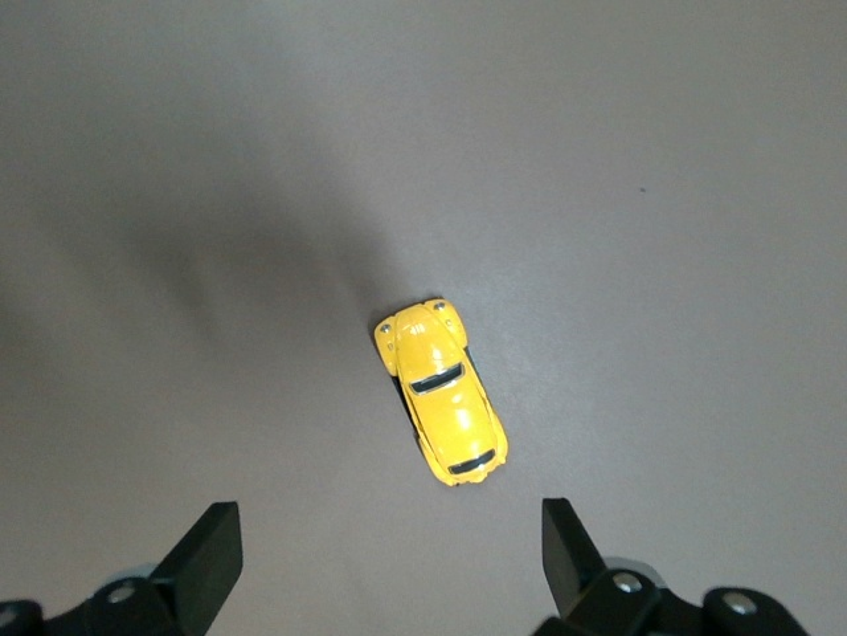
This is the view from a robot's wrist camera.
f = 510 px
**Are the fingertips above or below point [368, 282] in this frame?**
Below

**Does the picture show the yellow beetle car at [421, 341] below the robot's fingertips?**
No

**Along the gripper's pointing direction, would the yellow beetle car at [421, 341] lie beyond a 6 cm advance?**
Yes

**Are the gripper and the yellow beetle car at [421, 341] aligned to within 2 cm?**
No

